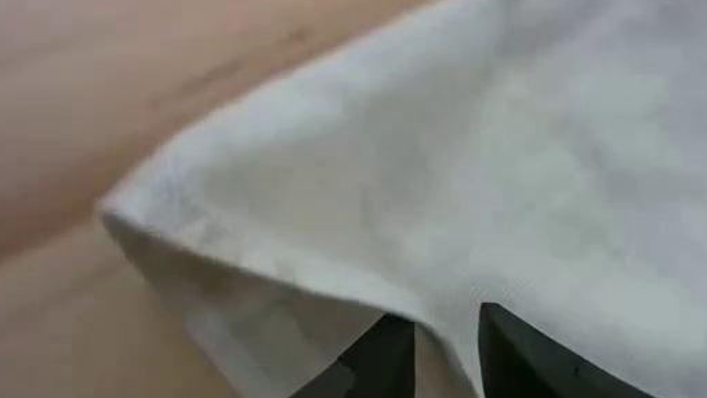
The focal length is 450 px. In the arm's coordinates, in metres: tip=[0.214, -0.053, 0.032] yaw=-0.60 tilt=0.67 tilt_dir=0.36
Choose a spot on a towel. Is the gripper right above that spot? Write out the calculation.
Towel: at (434, 329)
Going straight down, the gripper lands at: (390, 323)
Gap right in the picture ≈ 0.015 m
Gap up in the picture ≈ -0.003 m
Picture right, in the arm's axes = (cos(yaw), sin(yaw)) = (cos(-0.60), sin(-0.60)) = (0.825, -0.565)
Picture up, in the arm's axes = (-sin(yaw), cos(yaw)) = (0.565, 0.825)
Move = gap right × picture right + gap up × picture up = 0.015 × (0.825, -0.565) + (-0.003) × (0.565, 0.825) = (0.011, -0.011) m
Goal = tip + move = (0.214, -0.053) + (0.011, -0.011) = (0.225, -0.064) m
Distance to move = √(0.011² + (-0.011)²) = 0.016 m
Lined up (within 0.02 m)? 0.016 < 0.02, so yes
